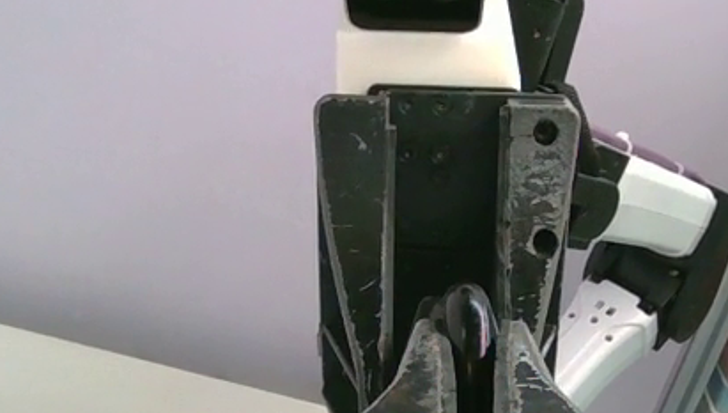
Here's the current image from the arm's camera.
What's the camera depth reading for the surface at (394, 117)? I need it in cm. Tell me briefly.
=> 22.9 cm or so.
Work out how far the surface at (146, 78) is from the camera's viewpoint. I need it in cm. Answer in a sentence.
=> It's 77.0 cm away.
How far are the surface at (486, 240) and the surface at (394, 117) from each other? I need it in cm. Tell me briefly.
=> ~4.7 cm
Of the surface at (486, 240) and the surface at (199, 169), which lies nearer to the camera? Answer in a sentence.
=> I'd say the surface at (486, 240).
